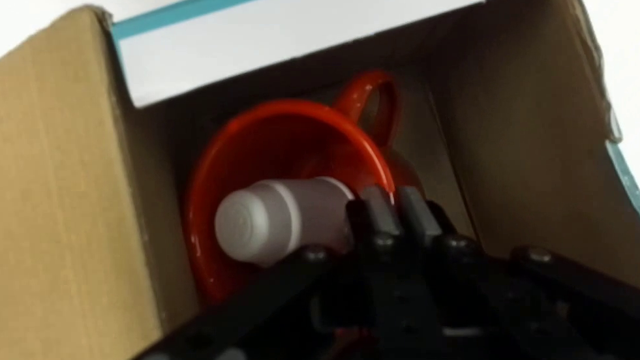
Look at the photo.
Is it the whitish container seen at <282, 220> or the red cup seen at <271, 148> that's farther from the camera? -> The red cup is further away.
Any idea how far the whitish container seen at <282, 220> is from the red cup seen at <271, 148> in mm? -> About 58 mm.
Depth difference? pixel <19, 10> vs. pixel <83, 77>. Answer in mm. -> 172 mm more distance.
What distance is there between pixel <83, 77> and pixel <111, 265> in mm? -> Straight line: 61 mm.
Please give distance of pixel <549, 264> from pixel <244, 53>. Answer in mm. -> About 105 mm.
